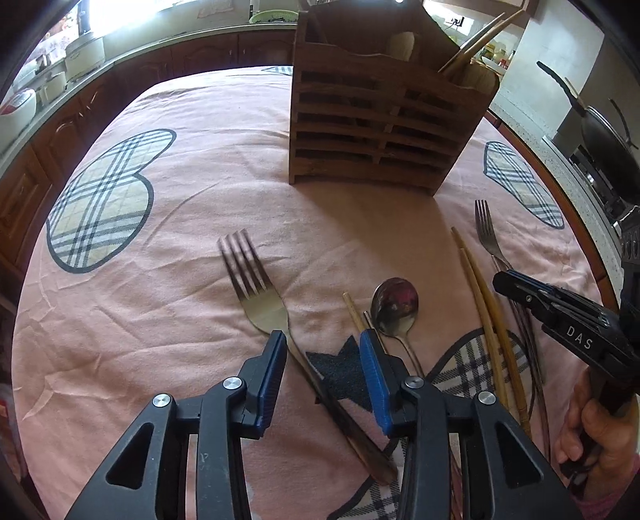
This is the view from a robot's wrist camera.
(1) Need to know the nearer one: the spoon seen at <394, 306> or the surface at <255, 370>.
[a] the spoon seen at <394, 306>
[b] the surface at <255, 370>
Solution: [b]
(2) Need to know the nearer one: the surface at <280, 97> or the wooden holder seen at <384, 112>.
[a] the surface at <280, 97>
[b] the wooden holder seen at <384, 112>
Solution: [b]
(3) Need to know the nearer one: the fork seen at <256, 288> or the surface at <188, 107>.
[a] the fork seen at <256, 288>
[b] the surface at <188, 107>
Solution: [a]
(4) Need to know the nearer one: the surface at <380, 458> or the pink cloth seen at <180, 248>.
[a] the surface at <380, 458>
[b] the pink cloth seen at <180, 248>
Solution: [a]
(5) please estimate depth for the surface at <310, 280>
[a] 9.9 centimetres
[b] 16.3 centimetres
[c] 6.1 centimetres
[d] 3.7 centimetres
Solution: [b]
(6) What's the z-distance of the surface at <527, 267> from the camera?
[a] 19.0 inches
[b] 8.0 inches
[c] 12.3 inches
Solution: [b]
